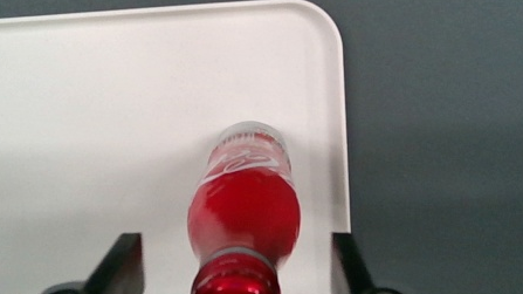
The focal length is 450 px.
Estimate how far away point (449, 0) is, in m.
0.304
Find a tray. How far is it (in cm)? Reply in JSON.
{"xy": [41, 137], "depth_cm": 30.6}
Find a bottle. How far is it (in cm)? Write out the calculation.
Location: (245, 212)
Endpoints: (189, 231), (290, 252)
Apparent size = √((290 − 189)² + (252 − 231)²) = 103 px
Actual size ≈ 4.4 cm
Depth = focal length × actual size ÷ apparent size = 450 × 4.4 ÷ 103 = 19.2 cm
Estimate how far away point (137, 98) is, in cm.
30.5
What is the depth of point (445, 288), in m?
0.324
